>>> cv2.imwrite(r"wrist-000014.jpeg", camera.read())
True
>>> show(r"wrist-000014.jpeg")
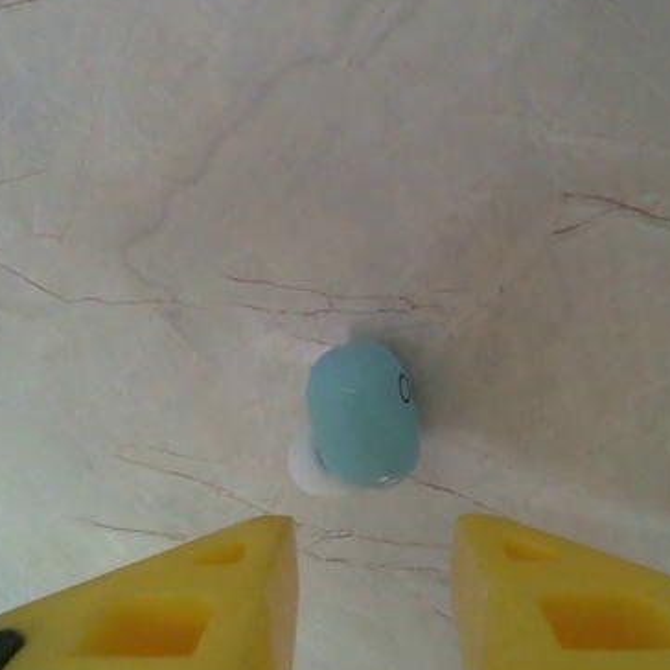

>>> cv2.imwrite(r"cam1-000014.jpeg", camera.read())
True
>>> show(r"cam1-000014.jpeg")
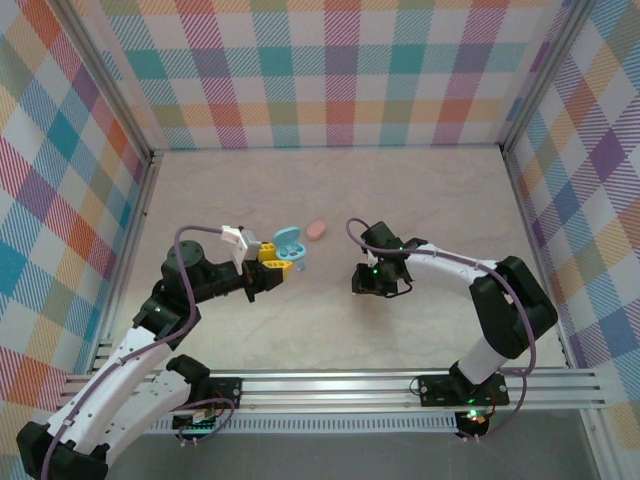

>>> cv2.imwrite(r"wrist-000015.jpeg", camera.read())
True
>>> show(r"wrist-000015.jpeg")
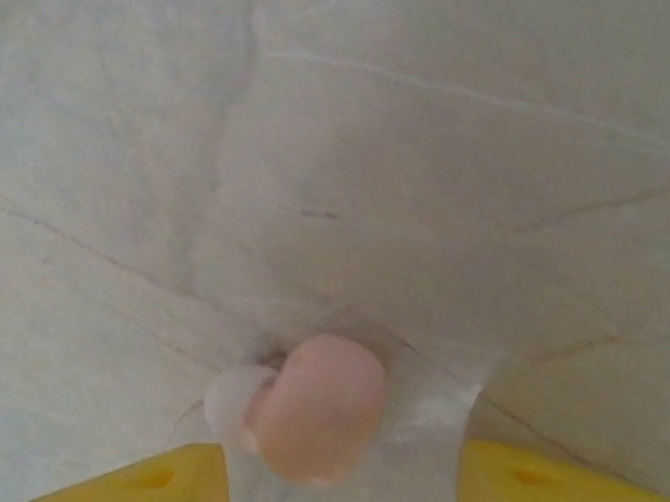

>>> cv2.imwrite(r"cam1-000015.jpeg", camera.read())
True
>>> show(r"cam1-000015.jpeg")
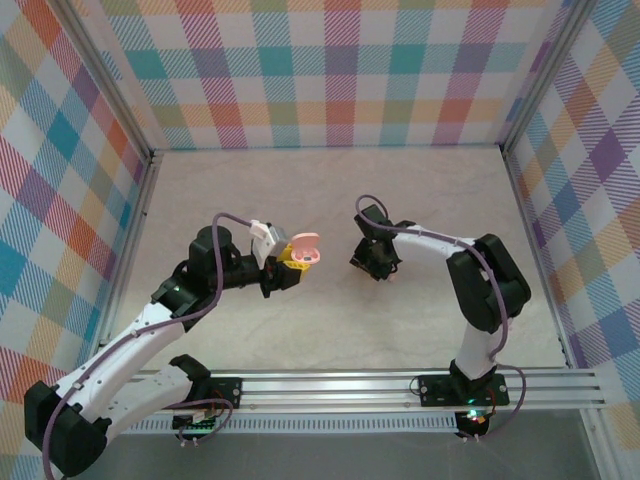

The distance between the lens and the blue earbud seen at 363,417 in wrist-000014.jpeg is 10.0 centimeters.
